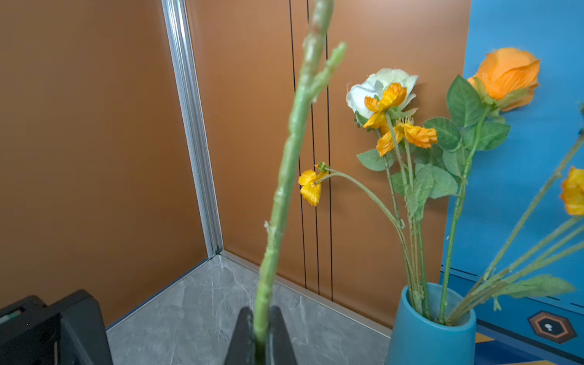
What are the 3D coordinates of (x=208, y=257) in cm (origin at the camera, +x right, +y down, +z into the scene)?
(-28.9, 23.5, 84.7)

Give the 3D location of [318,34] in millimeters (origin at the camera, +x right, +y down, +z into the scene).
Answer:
(6, -36, 66)

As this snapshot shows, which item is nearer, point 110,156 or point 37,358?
point 37,358

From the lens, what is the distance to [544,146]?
0.368 metres

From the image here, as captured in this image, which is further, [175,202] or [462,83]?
[175,202]

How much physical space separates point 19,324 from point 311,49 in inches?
7.79

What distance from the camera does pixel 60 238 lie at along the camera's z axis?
0.499m

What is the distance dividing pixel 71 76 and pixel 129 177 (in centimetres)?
23.8

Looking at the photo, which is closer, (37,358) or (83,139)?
(37,358)

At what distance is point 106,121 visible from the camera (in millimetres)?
540

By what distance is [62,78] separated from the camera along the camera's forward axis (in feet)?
1.513

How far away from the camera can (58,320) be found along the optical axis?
0.461 feet

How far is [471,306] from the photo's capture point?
12.38 inches

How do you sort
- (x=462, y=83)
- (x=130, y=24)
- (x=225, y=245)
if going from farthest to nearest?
(x=225, y=245) → (x=130, y=24) → (x=462, y=83)

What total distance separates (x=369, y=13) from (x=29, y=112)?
25.05 inches

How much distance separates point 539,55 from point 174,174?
2.436 feet

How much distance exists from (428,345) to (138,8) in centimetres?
79.9

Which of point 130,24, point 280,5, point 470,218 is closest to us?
point 470,218

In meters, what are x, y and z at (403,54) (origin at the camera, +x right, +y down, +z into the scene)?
(0.169, -0.186, 0.414)

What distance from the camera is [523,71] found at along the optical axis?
0.316 m

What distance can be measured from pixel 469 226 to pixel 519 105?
0.583ft

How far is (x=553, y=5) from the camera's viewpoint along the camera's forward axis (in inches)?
12.73

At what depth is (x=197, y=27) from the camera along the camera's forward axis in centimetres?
62.8
